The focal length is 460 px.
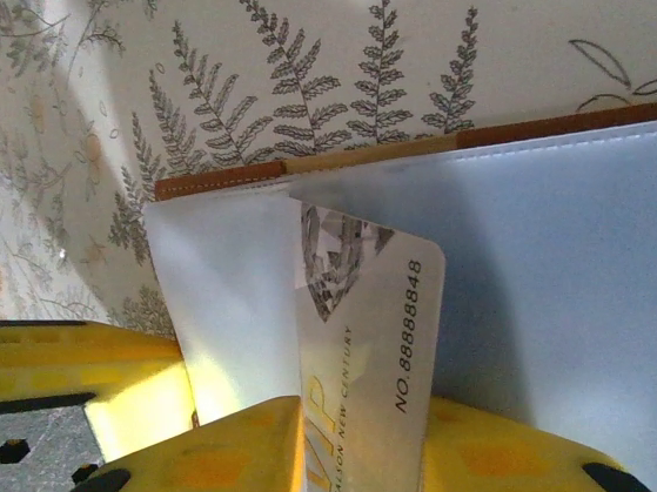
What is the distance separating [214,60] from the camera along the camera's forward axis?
0.427ft

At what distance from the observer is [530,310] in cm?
8.1

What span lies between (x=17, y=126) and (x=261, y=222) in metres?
0.198

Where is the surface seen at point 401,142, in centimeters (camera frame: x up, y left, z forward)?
(2.1, -1.5, 9.5)

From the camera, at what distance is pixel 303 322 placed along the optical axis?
9.7cm

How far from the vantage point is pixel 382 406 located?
77 mm

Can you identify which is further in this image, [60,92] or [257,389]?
[60,92]

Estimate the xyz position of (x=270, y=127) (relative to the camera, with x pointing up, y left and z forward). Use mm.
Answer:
(31, 15, 119)

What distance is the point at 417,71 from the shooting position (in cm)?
9.0

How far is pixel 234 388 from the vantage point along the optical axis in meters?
0.131

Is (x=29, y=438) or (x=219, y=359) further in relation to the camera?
(x=219, y=359)

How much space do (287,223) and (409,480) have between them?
0.059 m

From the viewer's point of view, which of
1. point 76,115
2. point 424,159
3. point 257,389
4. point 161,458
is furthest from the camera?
point 76,115

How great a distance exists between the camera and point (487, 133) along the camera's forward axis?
8.3 cm

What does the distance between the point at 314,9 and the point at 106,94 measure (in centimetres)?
10.5

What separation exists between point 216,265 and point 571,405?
9.0cm

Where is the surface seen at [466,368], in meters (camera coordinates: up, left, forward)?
(-0.024, -0.028, 0.091)

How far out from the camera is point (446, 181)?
0.279 feet

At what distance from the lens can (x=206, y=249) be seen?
0.127m

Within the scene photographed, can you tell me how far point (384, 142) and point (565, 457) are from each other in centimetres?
6.6

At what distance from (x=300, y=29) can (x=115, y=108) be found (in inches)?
3.71

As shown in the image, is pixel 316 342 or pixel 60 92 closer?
pixel 316 342

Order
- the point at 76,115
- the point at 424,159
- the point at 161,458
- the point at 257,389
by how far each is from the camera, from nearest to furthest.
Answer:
the point at 161,458 < the point at 424,159 < the point at 257,389 < the point at 76,115
